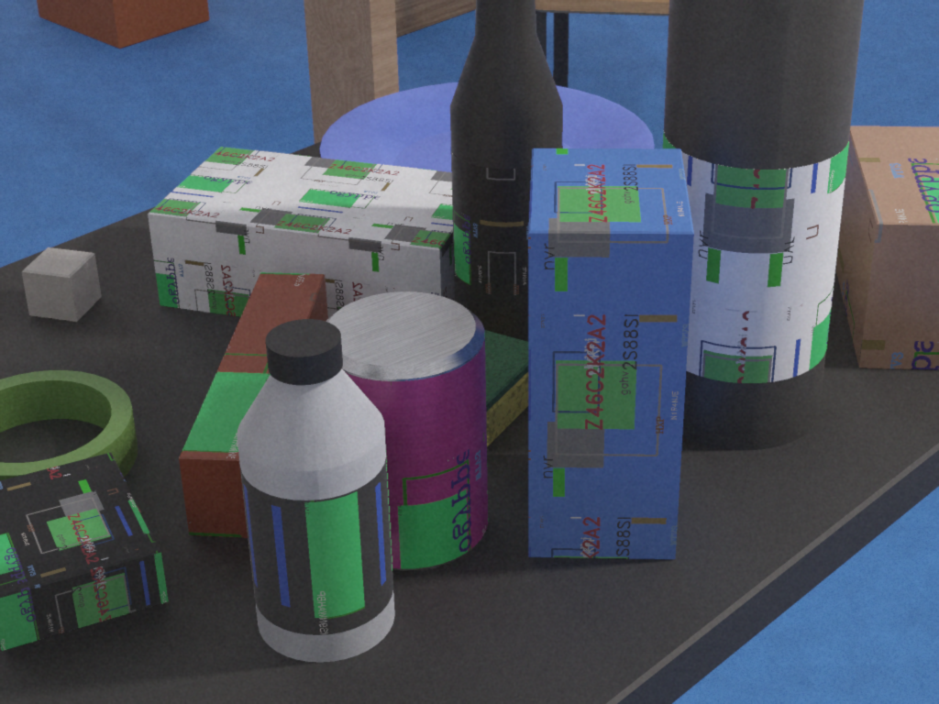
### Range to the bottle at pixel column 316, row 501? In cm, please.
64.4

### Range to the block at pixel column 61, row 284? In cm, please.
93.2

### Range to the box at pixel column 302, row 229? In cm, please.
90.5

